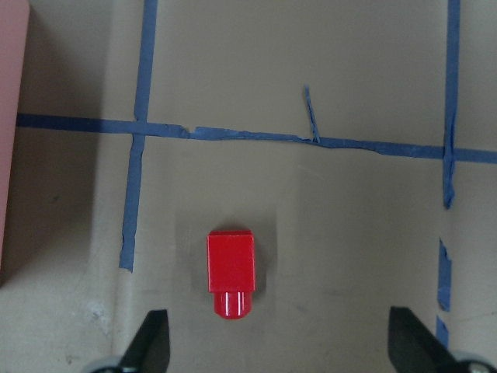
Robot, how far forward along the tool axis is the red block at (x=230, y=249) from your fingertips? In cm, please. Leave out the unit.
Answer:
7.9
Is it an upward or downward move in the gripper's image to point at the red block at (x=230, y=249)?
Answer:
up
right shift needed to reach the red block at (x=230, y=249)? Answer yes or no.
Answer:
No
